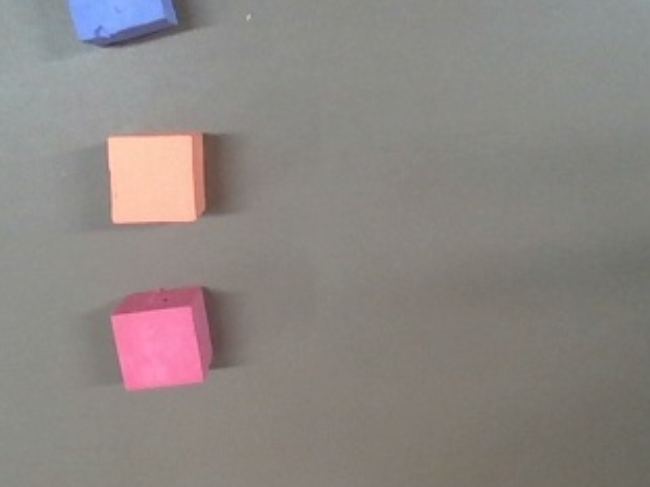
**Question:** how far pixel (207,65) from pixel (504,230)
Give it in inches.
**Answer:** 10.2

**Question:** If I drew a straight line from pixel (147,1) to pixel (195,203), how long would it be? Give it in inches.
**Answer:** 5.5

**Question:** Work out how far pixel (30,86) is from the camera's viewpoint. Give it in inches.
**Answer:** 23.8

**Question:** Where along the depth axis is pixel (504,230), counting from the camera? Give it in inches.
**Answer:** 24.9

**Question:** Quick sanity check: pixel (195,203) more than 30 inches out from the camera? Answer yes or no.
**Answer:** No.

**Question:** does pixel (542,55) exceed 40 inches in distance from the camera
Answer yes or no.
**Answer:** No.

